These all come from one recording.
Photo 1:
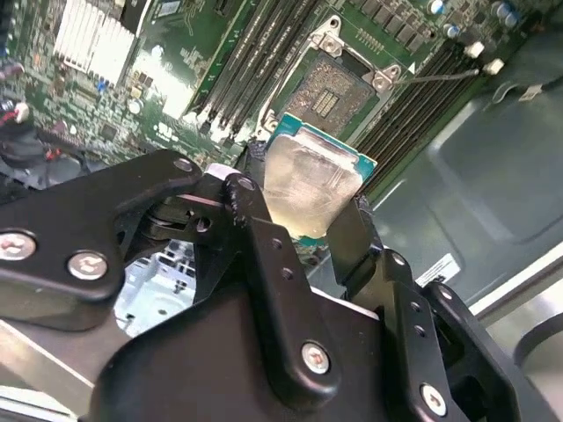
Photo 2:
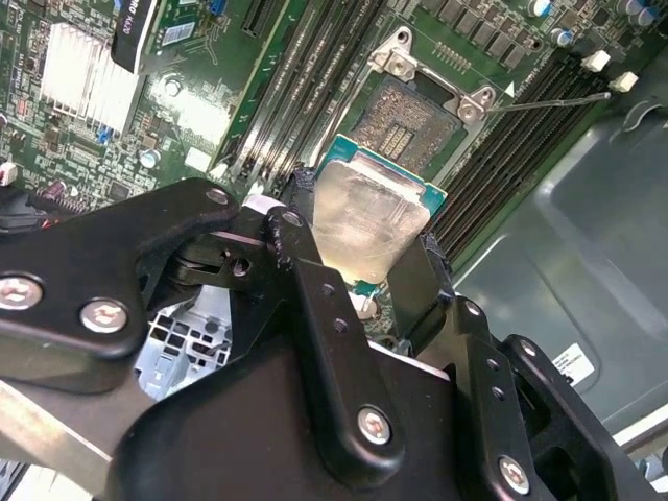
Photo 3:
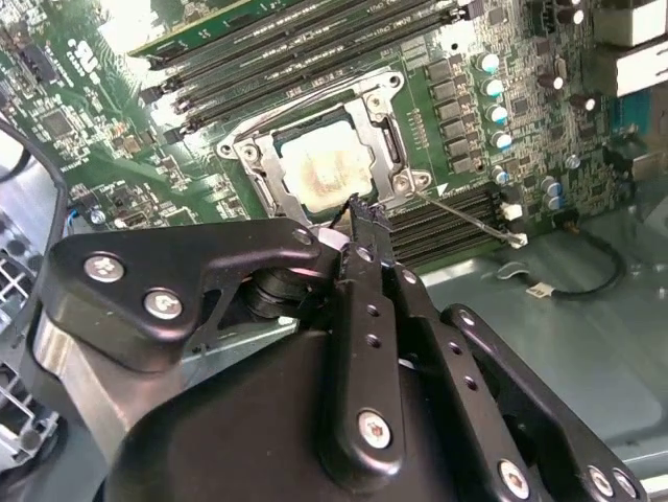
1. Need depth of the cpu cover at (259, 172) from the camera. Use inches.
8.8
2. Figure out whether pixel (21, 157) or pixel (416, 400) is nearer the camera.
pixel (416, 400)
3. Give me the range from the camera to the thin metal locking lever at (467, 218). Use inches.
9.5
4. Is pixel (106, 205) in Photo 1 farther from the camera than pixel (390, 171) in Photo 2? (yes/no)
no
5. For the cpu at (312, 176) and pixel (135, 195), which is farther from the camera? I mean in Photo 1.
cpu at (312, 176)
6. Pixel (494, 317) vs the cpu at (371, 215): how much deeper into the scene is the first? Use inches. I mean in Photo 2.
3.7
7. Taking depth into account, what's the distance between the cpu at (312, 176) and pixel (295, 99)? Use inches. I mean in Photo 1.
5.3
